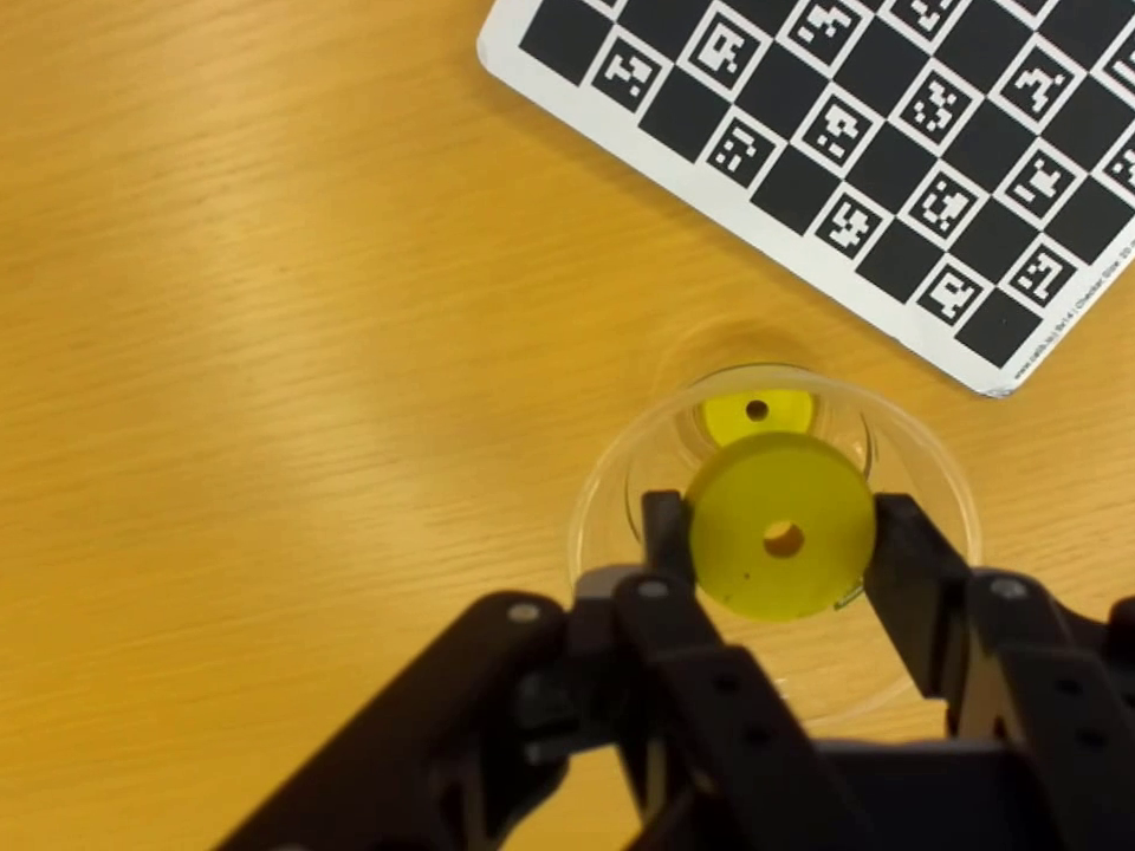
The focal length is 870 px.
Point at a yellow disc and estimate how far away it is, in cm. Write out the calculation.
Pixel: (779, 494)
Edge pixels: (775, 432), (789, 620)
Size in the image = √((789 - 775)² + (620 - 432)²) = 189 px
Actual size ≈ 3.6 cm
Distance = focal length · actual size / size in the image = 870 · 3.6 / 189 = 16.6 cm
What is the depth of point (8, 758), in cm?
39.8
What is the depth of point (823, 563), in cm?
16.3
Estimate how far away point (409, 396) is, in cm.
31.2
